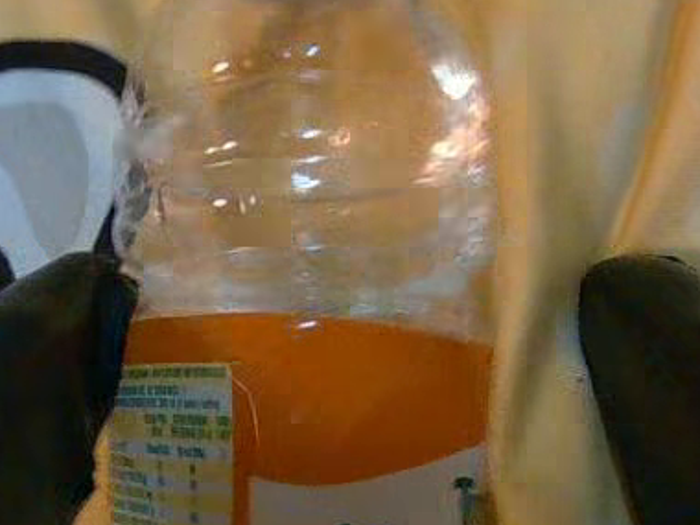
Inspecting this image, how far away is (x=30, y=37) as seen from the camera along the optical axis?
0.126m

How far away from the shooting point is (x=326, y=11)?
0.094 m

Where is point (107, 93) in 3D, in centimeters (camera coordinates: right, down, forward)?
(-4.0, -2.8, 12.2)

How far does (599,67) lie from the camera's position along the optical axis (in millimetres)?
102

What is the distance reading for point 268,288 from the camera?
87 millimetres

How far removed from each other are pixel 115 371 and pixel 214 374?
0.73 inches

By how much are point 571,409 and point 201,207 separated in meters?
0.055

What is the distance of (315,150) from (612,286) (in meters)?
0.040

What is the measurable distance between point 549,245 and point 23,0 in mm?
98

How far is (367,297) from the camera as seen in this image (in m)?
0.088

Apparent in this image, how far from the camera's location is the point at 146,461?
9.0cm

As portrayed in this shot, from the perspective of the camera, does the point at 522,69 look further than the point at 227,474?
Yes

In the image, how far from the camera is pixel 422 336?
8.8cm

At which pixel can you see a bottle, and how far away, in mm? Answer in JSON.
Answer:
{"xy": [301, 308], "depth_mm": 86}

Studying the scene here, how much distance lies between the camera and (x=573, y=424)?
3.98 inches

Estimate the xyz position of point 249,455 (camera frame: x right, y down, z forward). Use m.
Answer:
(-0.011, 0.021, 0.082)
